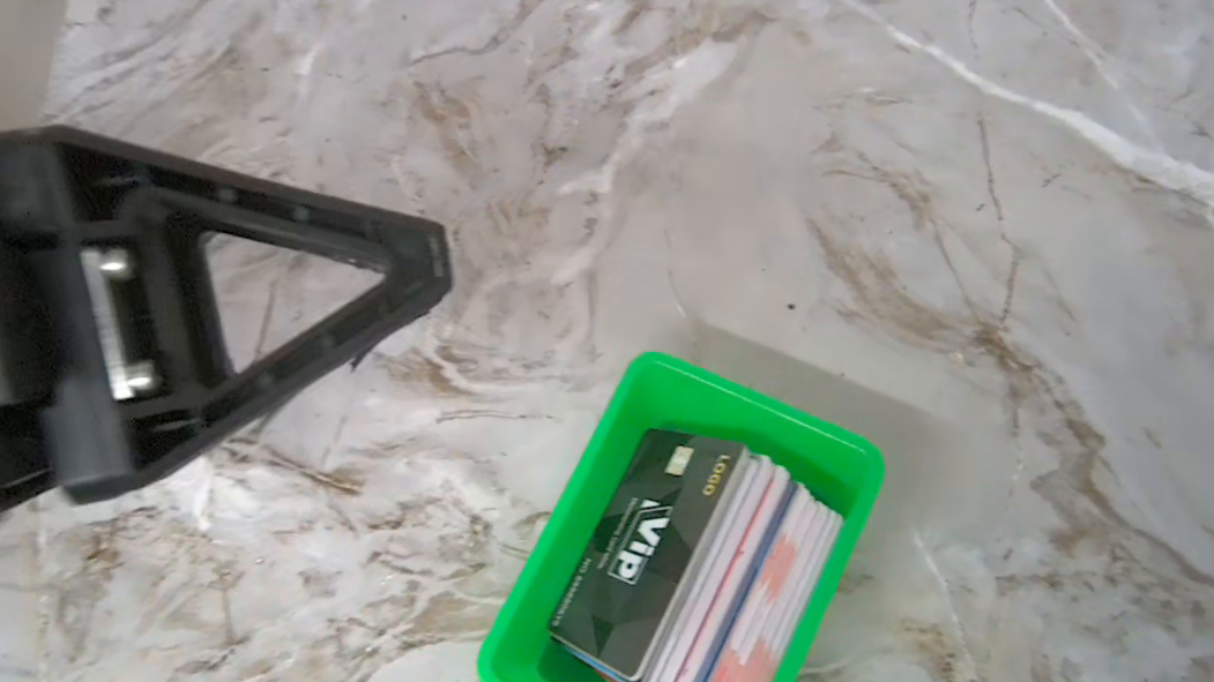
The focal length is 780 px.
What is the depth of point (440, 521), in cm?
33.8
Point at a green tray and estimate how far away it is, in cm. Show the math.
Location: (538, 680)
Edges: (548, 521), (809, 648)
Apparent size = √((809 − 548)² + (648 − 521)²) = 290 px
Real size ≈ 9.5 cm
Depth = focal length × real size / apparent size = 780 × 9.5 / 290 = 25.6 cm
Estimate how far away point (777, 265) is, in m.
0.336
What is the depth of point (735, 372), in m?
0.325
